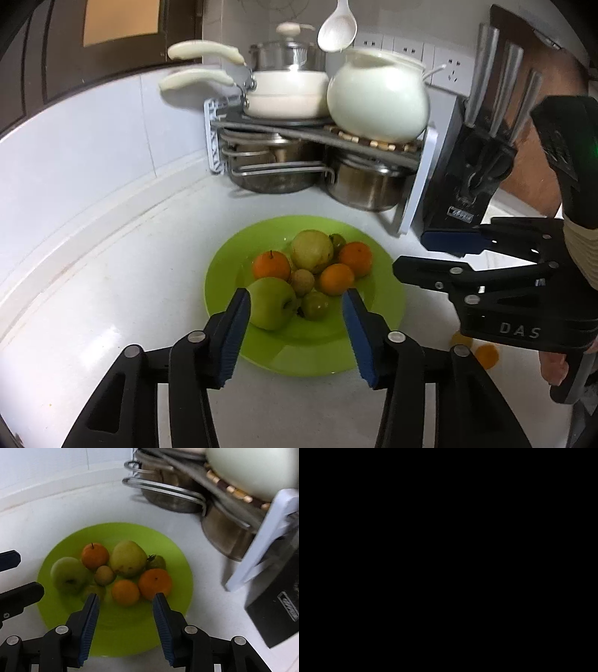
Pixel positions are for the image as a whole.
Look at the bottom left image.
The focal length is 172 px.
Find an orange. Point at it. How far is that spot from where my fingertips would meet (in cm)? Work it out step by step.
Where the fingertips would meet: pixel (127, 598), depth ≈ 12.9 cm
Orange: pixel (126, 592), depth ≈ 19.8 cm
Ahead = object depth - fingertip depth = 19.8 - 12.9 = 6.9 cm
Right of the fingertips ≈ -0.1 cm
Down from the fingertips ≈ 1.2 cm
Distance = sqrt(ahead^2 + right^2 + down^2) = sqrt(6.9^2 + (-0.1)^2 + 1.2^2) = 7.0 cm
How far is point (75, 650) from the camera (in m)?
0.068
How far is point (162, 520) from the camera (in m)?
0.345
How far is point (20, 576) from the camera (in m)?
0.253
